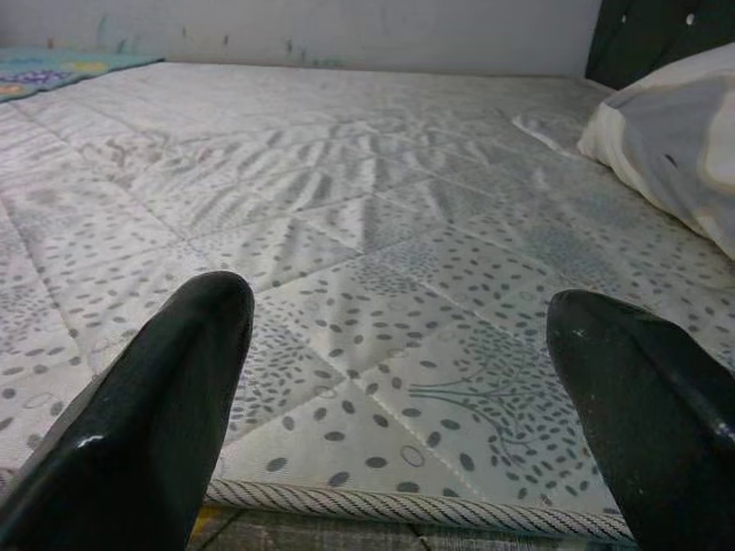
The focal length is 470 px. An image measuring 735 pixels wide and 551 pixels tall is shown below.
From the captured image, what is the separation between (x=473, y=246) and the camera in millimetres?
386

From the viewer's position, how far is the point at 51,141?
607 mm

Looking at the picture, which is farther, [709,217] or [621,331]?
[709,217]

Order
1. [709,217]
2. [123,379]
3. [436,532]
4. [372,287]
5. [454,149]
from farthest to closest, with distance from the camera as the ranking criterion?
1. [454,149]
2. [709,217]
3. [372,287]
4. [436,532]
5. [123,379]

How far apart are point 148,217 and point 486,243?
293mm

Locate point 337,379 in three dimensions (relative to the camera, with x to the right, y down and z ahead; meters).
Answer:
(-0.018, 0.055, 0.242)

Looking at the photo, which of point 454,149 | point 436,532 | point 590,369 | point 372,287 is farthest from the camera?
point 454,149

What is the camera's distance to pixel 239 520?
0.183m

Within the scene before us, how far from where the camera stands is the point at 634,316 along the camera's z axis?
0.261 feet

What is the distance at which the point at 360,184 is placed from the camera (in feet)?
1.649

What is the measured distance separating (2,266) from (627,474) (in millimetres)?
396

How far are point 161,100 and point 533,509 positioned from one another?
2.957 feet

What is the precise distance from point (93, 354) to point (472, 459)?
8.06 inches

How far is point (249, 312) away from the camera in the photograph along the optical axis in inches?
4.03

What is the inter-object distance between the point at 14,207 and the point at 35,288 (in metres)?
0.169

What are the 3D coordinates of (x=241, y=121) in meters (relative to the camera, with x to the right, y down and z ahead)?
(-0.203, -0.238, 0.729)

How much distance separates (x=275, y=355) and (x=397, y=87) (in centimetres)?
93.4

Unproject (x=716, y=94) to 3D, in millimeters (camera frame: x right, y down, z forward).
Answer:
(316, -163, 426)

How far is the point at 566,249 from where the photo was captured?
39.1 centimetres

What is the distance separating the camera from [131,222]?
400mm

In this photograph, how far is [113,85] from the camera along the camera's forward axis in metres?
0.964

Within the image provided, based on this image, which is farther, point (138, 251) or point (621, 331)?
point (138, 251)

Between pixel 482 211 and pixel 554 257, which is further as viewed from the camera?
pixel 482 211
